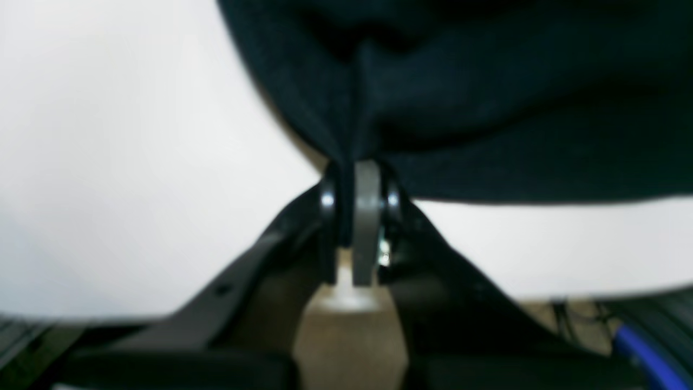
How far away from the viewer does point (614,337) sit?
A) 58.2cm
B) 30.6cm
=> B) 30.6cm
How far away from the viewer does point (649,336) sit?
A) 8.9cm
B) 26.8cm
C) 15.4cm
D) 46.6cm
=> B) 26.8cm
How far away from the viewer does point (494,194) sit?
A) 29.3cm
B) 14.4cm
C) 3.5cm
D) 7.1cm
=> B) 14.4cm
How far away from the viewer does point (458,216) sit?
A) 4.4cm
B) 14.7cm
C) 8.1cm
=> B) 14.7cm
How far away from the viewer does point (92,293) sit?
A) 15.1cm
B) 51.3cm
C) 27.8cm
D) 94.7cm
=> A) 15.1cm
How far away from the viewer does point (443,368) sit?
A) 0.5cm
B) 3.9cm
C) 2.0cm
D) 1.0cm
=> B) 3.9cm
